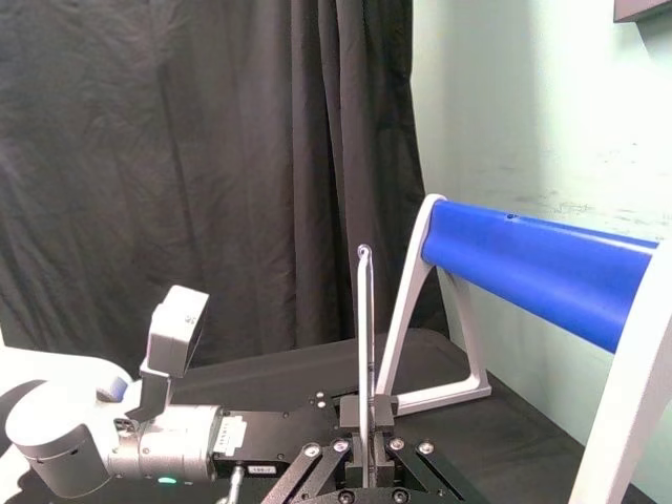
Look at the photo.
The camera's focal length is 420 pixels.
Looking at this photo, what's the depth of pixel (481, 154) (cm)?
100.9
What's the depth of pixel (569, 286) in this frame (cm)?
28.0
Checking: how far is pixel (21, 269) from my camera right now (cm)?
124.5
If you measured straight from pixel (481, 154) to pixel (210, 36) with a ruler, what would you get (cm)?
75.0
What depth does the camera see pixel (210, 36) at (cm)?
105.4
Which of these two is further from the camera: pixel (30, 79), pixel (386, 269)?
pixel (30, 79)
distance camera pixel (606, 373)
(in cm)
73.9
